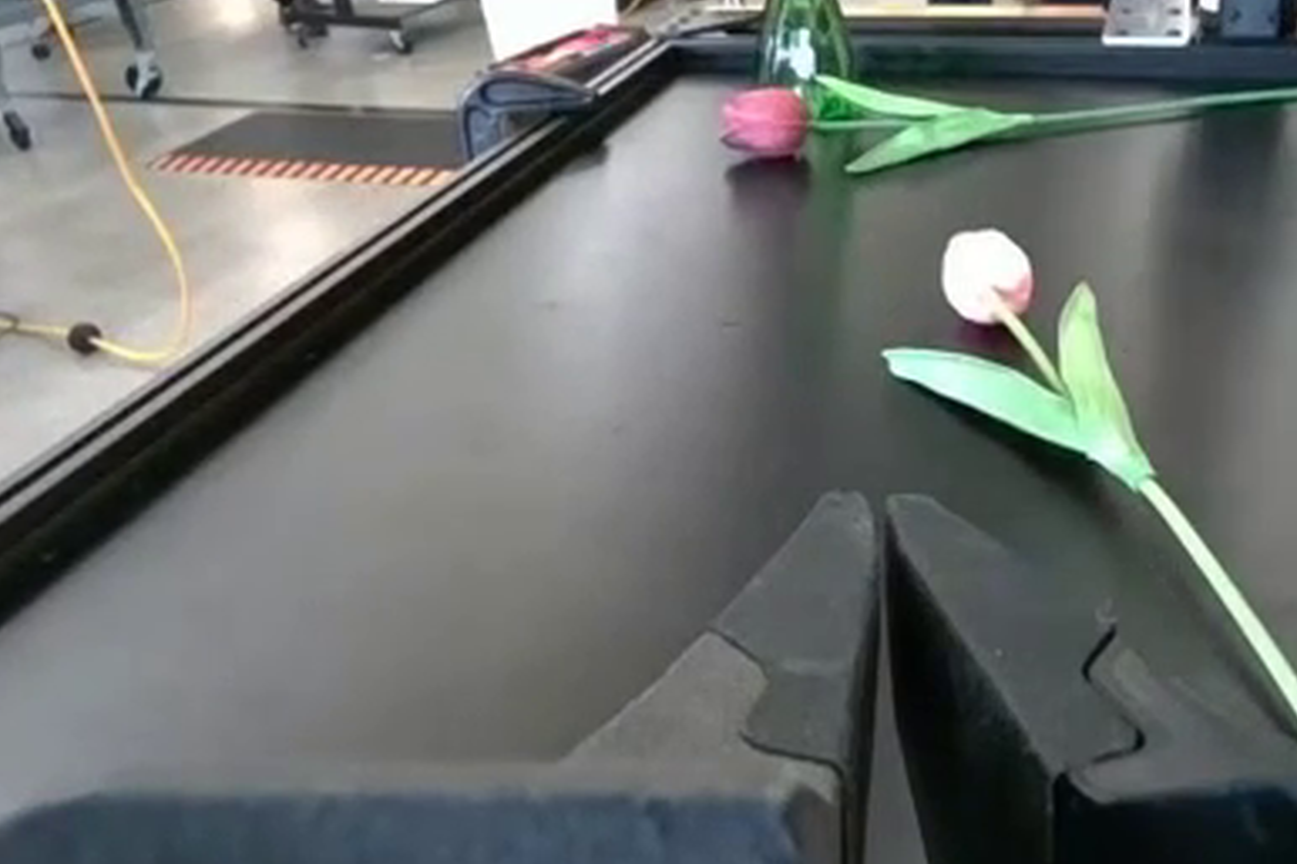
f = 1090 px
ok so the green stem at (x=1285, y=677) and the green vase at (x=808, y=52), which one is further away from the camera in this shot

the green vase

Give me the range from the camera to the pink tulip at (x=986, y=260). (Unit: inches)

approx. 16.0 in

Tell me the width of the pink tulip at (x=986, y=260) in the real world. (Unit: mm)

approx. 33 mm

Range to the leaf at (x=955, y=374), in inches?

approx. 14.4 in

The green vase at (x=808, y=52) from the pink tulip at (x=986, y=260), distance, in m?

approx. 0.254 m

